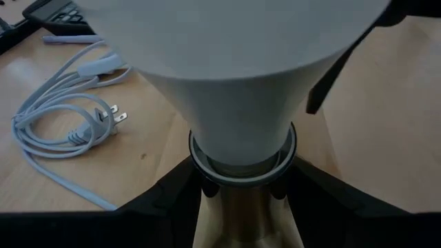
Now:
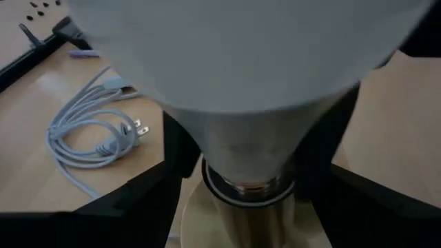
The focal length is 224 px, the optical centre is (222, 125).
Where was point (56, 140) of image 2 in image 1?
[22, 129]
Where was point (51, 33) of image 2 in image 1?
[22, 17]
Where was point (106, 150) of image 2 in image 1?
[79, 138]
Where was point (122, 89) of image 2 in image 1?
[98, 76]
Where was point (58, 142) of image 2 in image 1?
[25, 132]
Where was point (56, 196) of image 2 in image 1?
[22, 189]
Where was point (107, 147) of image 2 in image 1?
[81, 135]
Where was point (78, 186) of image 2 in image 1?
[47, 177]
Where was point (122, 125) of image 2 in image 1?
[97, 110]
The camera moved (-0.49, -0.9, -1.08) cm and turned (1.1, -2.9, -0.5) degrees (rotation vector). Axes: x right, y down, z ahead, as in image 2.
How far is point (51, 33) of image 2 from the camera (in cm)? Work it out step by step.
Same point in image 1: (22, 17)
Lens distortion: small
With the camera's turn undone = (22, 17) rotated by (-1.1, 2.9, 0.5) degrees = (44, 25)
Shift in y = 25 - 33 = -8 px, too small to triangulate
Depth by eye ≈ 49.1 cm
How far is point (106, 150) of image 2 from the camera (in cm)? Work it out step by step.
Same point in image 1: (79, 138)
Lens distortion: small
With the camera's turn undone = (79, 138) rotated by (-1.1, 2.9, 0.5) degrees = (94, 141)
Shift in x = 94 - 106 = -12 px
Pixels from centre = 94 - 222 = -128 px
Depth = (focal length × move right - pixels from centre × move ahead) / shift = (224 × (-0.49) - (-128) × (-1.08)) / (-12) = (-109.76 - 138.24) / (-12) = -248 / (-12) = 20.7 cm
